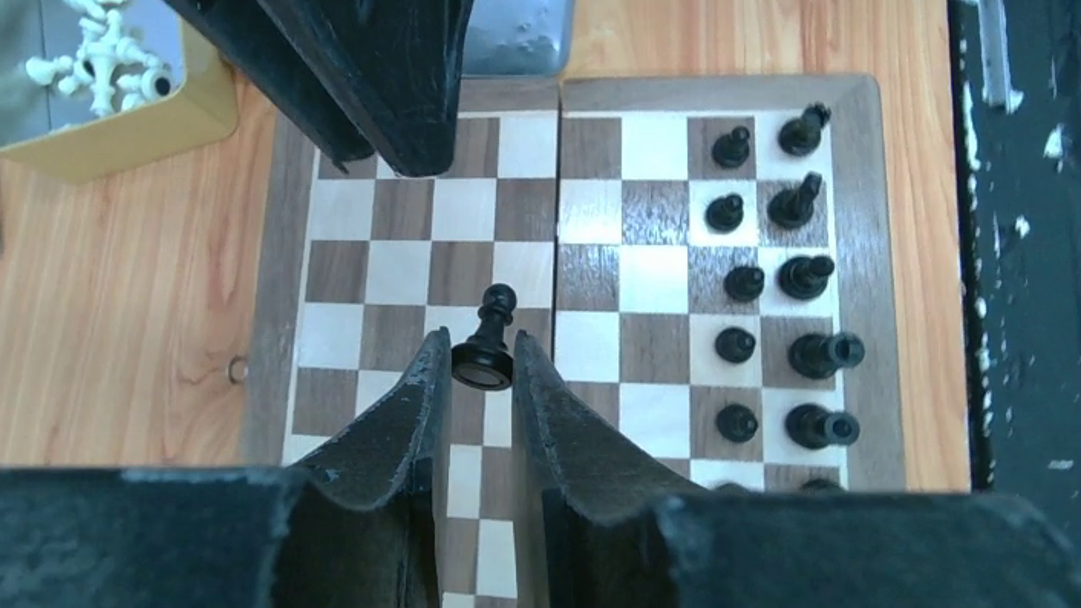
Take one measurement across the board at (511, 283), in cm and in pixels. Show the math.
Physical size: about 28.6 cm
Endpoints: (261, 283), (891, 283)
Apparent size = 891 - 261 = 630 px
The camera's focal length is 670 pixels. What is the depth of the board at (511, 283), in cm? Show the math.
Depth = focal length * physical size / apparent size = 670 * 28.6 / 630 = 30.4 cm
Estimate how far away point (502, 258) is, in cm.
30.6
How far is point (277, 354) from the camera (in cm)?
31.2
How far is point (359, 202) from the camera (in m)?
0.322
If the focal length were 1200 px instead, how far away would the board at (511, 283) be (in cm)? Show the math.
Depth = focal length * physical size / apparent size = 1200 * 28.6 / 630 = 54.5 cm
